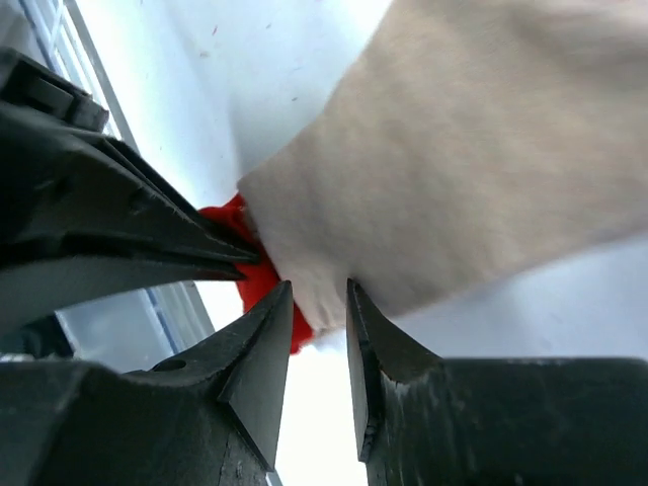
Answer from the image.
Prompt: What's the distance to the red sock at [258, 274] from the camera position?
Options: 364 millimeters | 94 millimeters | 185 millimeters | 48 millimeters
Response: 185 millimeters

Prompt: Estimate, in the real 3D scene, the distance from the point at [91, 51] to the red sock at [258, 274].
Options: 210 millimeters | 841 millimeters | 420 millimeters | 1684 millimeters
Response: 210 millimeters

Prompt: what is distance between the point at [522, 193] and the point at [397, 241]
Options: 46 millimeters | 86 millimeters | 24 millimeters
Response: 46 millimeters

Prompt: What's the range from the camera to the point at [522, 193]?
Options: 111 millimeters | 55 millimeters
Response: 111 millimeters

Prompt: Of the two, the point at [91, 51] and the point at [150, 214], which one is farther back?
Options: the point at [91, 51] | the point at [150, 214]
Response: the point at [91, 51]

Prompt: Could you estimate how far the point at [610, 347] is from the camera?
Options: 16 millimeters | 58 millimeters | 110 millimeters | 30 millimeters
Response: 110 millimeters

